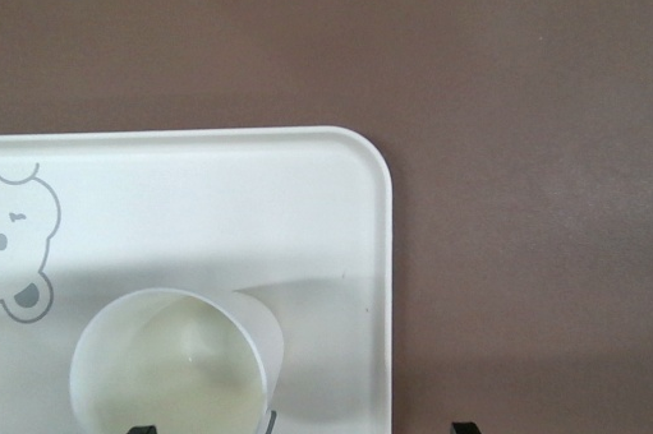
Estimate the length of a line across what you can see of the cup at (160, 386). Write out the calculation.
Physical span ≈ 7.8 cm
Endpoints: (71, 382), (273, 393)
Apparent span = √((273 - 71)² + (393 - 382)²) = 202 px
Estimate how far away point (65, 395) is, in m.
0.277
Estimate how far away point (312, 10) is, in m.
0.262
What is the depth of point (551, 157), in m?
0.251
